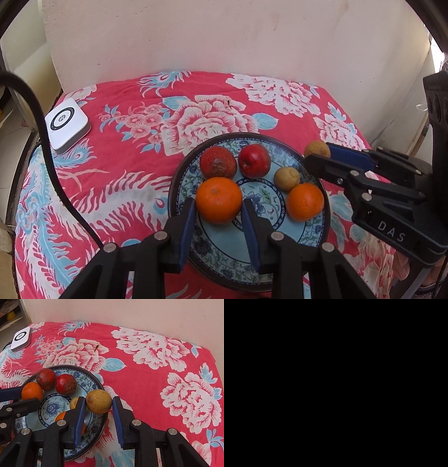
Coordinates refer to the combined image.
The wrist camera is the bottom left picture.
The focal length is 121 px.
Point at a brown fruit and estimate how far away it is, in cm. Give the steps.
Position in the image: (99, 401)
Opposite edges: (99, 389), (99, 414)
Span in pixels = 414 - 389 = 25 px
Real span ≈ 2.5 cm
Depth = focal length * real span / span in pixels = 121 * 2.5 / 25 = 12.1 cm
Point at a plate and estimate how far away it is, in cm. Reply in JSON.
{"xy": [98, 382], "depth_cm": 16.6}
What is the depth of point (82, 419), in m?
0.092
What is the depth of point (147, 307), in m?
0.218
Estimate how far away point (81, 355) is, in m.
0.223
